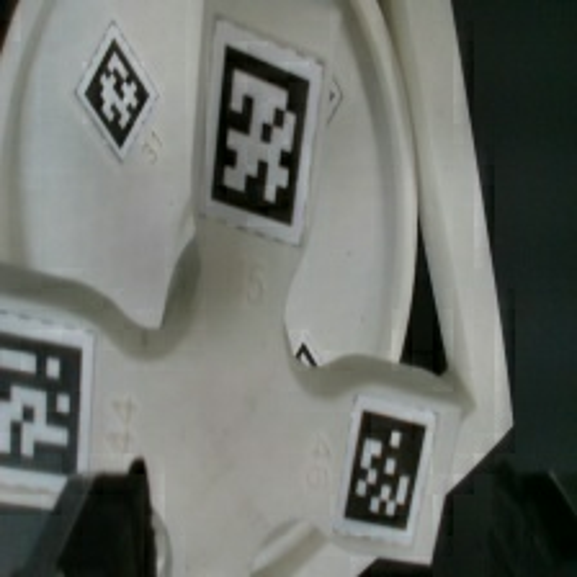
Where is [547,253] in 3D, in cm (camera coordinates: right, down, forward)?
(15.7, -1.0, 25.2)

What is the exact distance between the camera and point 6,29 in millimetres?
177

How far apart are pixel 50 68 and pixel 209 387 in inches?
5.24

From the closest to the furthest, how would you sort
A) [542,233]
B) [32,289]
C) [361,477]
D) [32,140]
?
[32,289], [361,477], [32,140], [542,233]

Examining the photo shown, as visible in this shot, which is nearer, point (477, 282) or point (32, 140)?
point (32, 140)

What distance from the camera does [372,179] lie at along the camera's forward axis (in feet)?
0.709

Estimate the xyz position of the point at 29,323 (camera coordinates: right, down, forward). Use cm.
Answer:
(-5.9, 0.5, 9.2)

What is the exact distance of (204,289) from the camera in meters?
0.098

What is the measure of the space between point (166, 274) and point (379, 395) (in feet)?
0.423

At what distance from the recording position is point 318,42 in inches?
3.62

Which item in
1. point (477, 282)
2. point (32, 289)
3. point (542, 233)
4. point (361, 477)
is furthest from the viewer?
point (542, 233)

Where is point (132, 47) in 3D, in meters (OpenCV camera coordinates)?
(-0.072, -0.060, 0.184)

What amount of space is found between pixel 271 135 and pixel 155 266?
0.414 ft

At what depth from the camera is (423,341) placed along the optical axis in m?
0.246

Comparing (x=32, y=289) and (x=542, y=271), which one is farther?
(x=542, y=271)

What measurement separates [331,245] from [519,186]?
11.6 cm

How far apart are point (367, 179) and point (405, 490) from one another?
0.118 m

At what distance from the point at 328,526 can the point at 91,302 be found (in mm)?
71

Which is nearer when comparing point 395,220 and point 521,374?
point 395,220

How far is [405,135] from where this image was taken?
8.01 inches

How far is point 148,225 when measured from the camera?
0.199m

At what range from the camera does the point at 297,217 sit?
9.9cm

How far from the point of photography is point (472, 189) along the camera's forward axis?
0.204 meters
